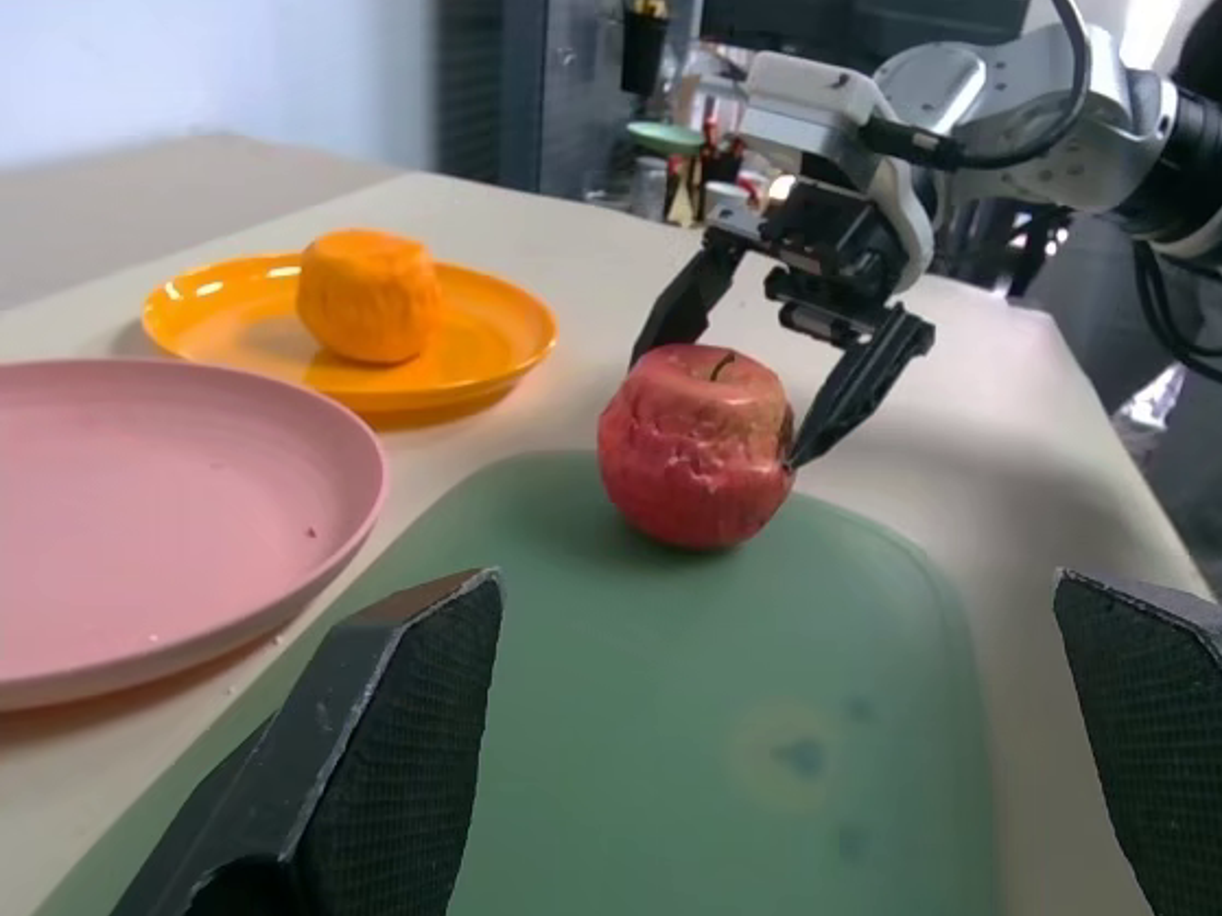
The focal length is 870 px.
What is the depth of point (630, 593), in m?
0.30
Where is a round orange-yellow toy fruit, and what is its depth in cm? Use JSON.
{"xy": [366, 285], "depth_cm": 39.2}
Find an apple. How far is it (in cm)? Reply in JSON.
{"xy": [696, 423], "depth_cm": 29.5}
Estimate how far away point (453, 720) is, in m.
0.08
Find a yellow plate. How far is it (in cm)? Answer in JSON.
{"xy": [226, 313], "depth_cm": 43.3}
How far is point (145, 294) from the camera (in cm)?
45.8
